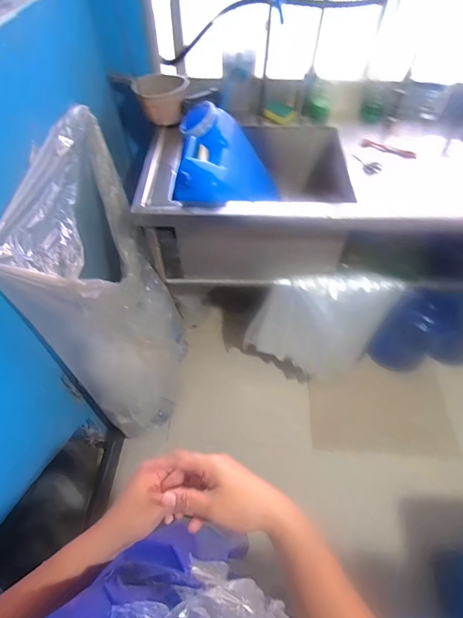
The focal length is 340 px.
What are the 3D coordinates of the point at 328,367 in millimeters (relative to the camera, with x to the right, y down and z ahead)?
(392, 235, 1393)

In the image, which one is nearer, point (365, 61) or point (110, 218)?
point (110, 218)

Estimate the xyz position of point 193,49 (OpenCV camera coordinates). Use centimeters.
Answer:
(-12.8, -88.4, 117.5)

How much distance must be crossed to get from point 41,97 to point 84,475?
1235 mm

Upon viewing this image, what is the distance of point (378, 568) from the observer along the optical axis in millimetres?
1232

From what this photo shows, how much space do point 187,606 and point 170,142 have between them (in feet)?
3.864

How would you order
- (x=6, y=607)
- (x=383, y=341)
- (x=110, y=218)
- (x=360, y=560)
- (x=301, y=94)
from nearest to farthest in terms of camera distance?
(x=6, y=607) → (x=110, y=218) → (x=301, y=94) → (x=360, y=560) → (x=383, y=341)

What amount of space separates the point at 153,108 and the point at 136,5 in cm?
28.7

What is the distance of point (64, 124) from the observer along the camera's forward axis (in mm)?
872

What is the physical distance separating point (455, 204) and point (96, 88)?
120.6cm

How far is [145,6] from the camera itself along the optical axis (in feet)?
3.521

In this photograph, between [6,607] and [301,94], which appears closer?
[6,607]

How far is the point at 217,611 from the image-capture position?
25.6 cm

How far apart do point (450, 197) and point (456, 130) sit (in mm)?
262

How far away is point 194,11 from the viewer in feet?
3.788

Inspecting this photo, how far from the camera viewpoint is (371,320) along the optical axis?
4.065 feet

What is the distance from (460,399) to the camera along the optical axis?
1480 mm

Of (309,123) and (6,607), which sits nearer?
(6,607)

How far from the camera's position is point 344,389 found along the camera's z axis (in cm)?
173.0

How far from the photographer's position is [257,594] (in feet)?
0.890

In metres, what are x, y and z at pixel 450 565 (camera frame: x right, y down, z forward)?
(0.649, 0.758, 1.020)

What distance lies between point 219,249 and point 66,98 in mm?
591

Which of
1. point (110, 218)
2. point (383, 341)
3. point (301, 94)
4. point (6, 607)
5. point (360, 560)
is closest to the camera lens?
point (6, 607)
